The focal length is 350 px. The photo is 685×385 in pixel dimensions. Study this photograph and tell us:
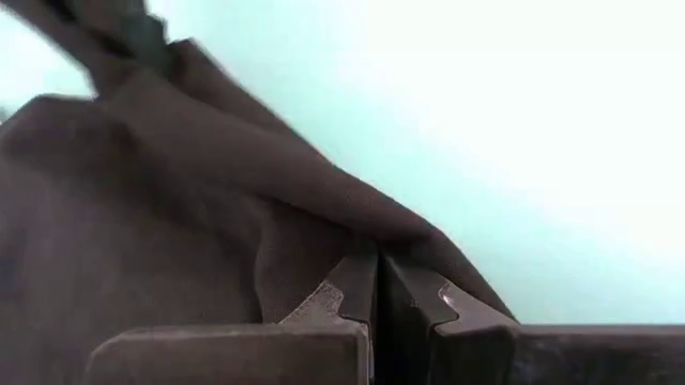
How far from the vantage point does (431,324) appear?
59 mm

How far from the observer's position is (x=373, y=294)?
7.2cm

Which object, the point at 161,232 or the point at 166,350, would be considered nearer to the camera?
the point at 166,350

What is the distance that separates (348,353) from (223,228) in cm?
13.4

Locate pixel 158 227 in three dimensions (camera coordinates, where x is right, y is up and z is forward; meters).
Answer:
(-0.090, -0.015, 0.165)

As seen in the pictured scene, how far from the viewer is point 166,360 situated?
0.036 meters

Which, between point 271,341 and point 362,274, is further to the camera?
point 362,274

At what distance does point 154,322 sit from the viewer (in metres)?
0.149

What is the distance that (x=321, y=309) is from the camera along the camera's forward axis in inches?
2.50

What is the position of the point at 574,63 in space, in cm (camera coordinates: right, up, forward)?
(8.7, 5.0, 13.1)

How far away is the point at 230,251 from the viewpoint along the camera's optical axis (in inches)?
6.07

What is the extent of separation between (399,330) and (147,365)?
5.6 centimetres

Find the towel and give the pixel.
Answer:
[359,237]

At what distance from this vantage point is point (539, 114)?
0.126m

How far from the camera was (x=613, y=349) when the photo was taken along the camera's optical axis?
0.116ft

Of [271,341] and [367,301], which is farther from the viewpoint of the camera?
[367,301]

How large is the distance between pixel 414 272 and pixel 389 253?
13 mm

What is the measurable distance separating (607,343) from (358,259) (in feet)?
0.191
